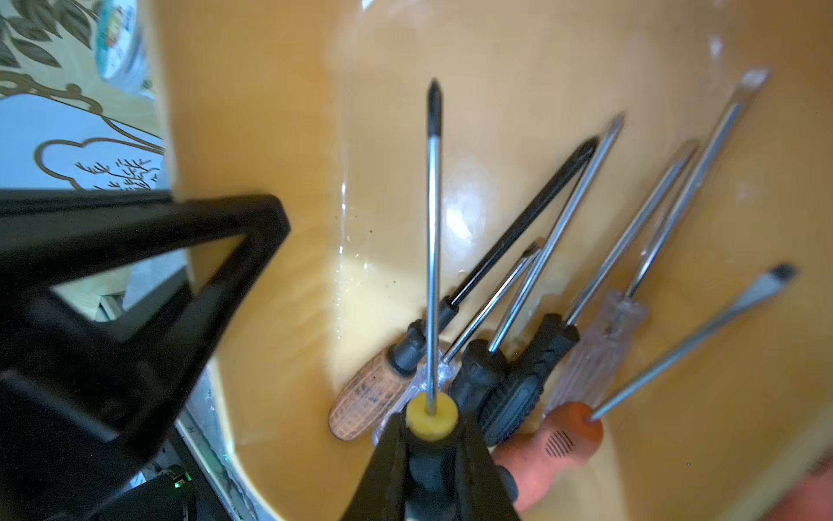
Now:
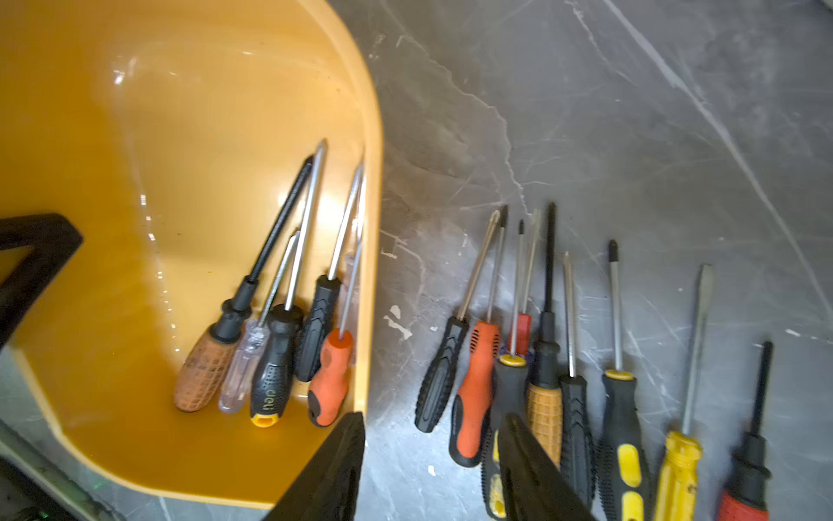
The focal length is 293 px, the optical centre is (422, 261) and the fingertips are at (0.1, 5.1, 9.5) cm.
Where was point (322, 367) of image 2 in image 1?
[535, 447]
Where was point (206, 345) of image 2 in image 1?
[383, 374]
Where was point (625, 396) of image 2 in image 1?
out of view
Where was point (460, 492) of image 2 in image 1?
out of view
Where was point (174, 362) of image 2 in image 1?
[332, 376]
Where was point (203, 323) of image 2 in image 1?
[374, 341]
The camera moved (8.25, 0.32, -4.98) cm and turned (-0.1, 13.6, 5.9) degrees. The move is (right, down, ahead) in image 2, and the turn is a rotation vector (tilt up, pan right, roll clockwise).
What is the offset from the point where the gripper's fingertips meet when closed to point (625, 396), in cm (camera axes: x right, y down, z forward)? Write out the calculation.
Match in image 1: out of view, so can't triangulate
Estimated depth ≈ 16.8 cm
Right of the camera ≈ 11.6 cm
Down from the camera ≈ 7.2 cm
Offset = (right, down, depth) - fingertips = (11.6, 7.2, 16.8) - (0.1, 5.1, 9.5) = (11.5, 2.1, 7.3) cm
Between the fingers? no
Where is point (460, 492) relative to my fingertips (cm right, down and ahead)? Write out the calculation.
Match in image 1: out of view, so can't triangulate
Estimated depth ≈ 20.5 cm
Right of the camera ≈ 2.6 cm
Down from the camera ≈ 15.1 cm
Offset = (right, down, depth) - fingertips = (2.6, 15.1, 20.5) - (0.1, 5.1, 9.5) = (2.5, 10.0, 11.0) cm
Between the fingers? no
